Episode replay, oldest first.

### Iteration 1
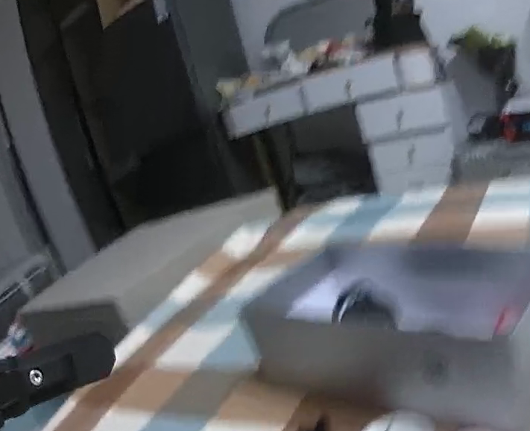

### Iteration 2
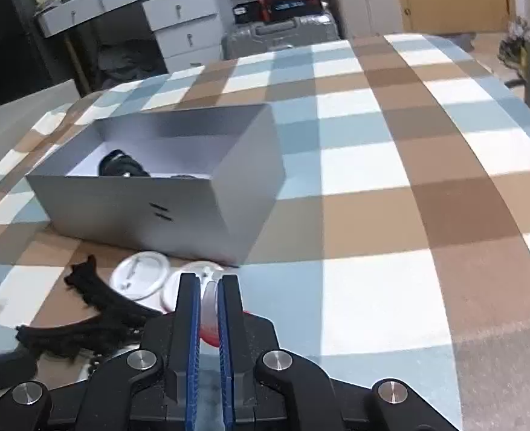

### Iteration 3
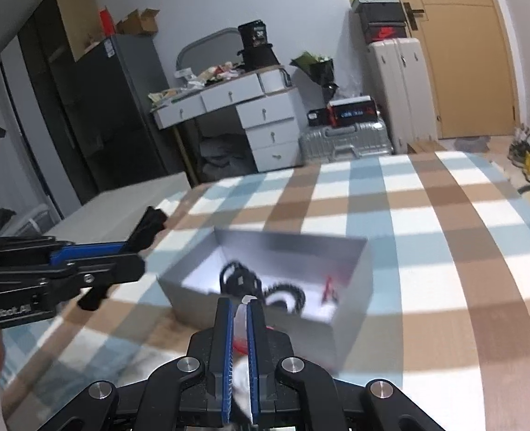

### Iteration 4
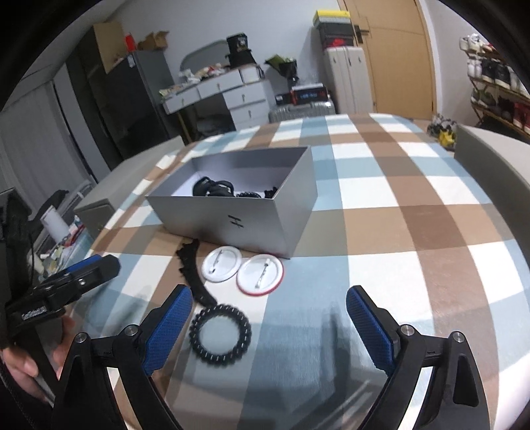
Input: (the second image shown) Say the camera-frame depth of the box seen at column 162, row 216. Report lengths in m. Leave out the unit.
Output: 0.22
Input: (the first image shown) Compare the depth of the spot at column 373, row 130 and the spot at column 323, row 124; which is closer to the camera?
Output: spot at column 373, row 130
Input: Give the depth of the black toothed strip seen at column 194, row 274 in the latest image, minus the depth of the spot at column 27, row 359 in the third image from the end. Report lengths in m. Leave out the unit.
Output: 0.04
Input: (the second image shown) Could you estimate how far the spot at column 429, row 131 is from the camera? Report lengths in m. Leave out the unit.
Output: 0.30
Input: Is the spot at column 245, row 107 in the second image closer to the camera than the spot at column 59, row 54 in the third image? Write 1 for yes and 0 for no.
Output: 1
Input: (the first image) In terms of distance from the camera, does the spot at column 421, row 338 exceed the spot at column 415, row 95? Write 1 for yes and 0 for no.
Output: 0
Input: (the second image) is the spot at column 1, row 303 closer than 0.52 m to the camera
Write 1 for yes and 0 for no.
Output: 1
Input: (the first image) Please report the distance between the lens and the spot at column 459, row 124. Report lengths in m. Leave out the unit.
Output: 1.78
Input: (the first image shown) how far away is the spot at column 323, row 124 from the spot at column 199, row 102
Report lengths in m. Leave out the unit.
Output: 0.63
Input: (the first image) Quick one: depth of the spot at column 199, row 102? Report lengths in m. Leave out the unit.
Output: 2.11
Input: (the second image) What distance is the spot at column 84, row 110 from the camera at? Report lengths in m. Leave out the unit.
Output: 0.58
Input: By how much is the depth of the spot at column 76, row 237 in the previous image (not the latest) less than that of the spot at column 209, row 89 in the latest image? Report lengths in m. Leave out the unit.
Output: 0.79
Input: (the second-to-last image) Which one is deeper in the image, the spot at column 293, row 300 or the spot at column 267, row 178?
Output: spot at column 267, row 178
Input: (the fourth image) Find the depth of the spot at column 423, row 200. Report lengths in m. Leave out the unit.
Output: 0.19
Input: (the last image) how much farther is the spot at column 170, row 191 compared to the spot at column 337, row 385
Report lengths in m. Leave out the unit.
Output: 0.16
